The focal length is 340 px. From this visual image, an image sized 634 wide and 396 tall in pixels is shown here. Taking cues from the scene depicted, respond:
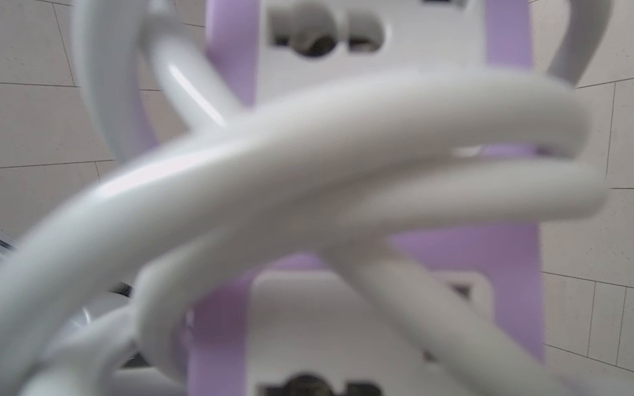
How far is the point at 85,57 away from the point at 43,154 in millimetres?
743

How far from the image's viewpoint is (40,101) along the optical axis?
2.197 ft

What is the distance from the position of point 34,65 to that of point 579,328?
39.50 inches

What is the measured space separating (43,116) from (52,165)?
79 mm

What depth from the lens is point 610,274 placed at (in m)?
0.438

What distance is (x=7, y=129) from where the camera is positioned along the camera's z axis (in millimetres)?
644

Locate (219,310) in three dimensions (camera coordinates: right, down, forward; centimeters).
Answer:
(-1.7, 1.9, 5.9)

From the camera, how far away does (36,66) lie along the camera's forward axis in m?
0.673

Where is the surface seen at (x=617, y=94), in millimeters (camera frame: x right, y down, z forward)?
(411, -132, 427)

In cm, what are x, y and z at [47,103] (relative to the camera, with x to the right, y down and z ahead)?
(-46.5, -14.8, 67.6)

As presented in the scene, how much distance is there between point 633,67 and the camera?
0.414 meters

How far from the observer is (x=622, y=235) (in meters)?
0.425

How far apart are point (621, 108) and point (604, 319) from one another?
28.6 cm

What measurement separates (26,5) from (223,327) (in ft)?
2.732

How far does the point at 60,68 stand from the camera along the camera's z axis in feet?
2.264

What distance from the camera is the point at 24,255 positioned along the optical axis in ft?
0.169

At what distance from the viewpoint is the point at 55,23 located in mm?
693
